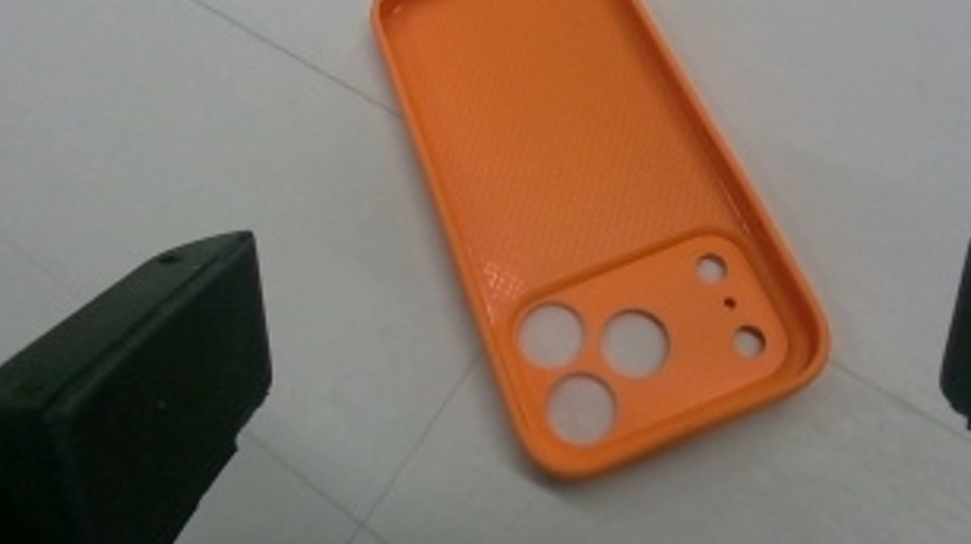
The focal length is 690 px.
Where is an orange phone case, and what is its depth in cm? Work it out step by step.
Pixel: (608, 226)
Edges: (452, 244), (719, 137)
Apparent size = sqrt((719 - 452)^2 + (244 - 137)^2) = 288 px
True size ≈ 7.7 cm
Depth = focal length * true size / apparent size = 690 * 7.7 / 288 = 18.4 cm
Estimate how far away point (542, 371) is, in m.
0.169
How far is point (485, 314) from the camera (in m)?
0.171
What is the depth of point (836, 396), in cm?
16.4
